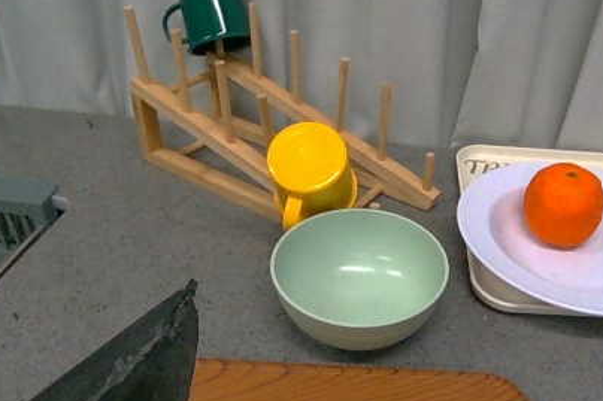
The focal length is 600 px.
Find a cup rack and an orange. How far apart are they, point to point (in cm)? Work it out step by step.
Cup rack: pixel (232, 136), depth ≈ 58.7 cm
Orange: pixel (563, 199), depth ≈ 53.7 cm
Offset in the image plane ≈ 31.8 cm
Depth offset = 58.7 − 53.7 = 5.0 cm
Distance = √(offset in the image plane² + depth offset²) = √(31.8² + 5.0²) = 32.2 cm
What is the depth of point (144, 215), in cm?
59.7
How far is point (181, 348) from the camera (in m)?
0.090
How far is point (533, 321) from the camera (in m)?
0.501
